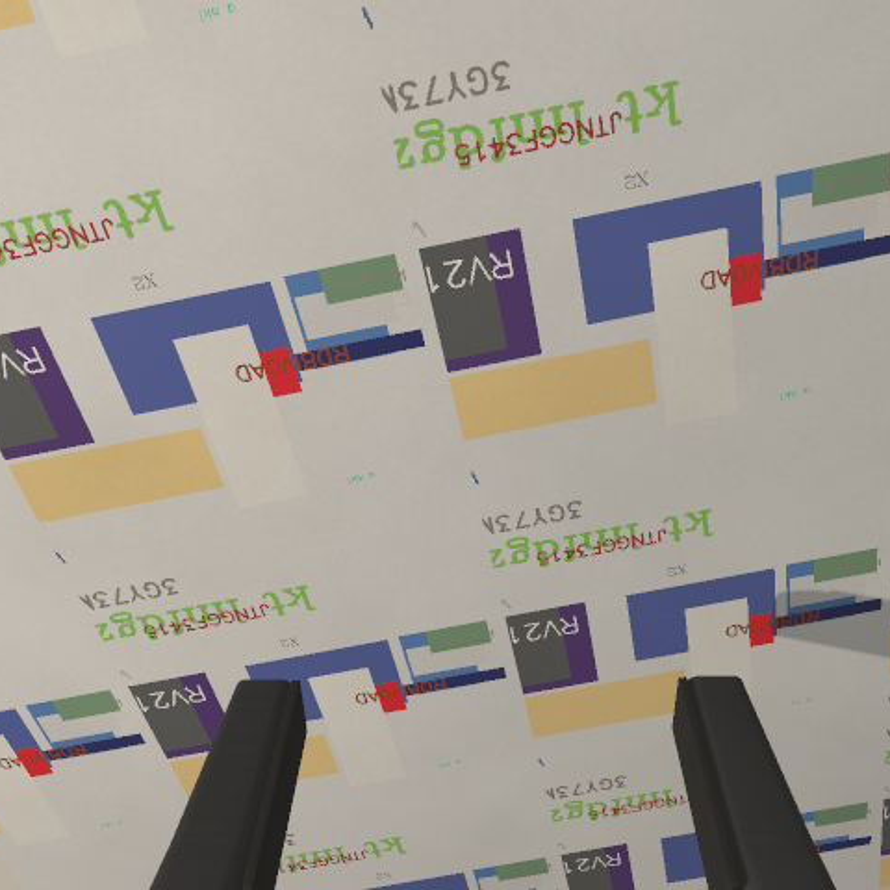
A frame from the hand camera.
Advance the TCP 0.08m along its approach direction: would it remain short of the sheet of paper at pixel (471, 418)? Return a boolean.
False
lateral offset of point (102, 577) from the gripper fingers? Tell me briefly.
Taken left-right from the claw, point (102, 577) is located 0.065m left.
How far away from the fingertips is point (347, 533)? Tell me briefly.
Measured at the fingertips, my distance to point (347, 533) is 0.047m.
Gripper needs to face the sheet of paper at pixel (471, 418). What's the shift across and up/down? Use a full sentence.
In its own frame, the gripper should go toward the sheet of paper at pixel (471, 418) by 0.003m left and 0.019m up.
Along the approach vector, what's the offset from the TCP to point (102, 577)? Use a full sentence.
Only counting the approach direction, point (102, 577) is forward of the fingertip plane by 0.039m.
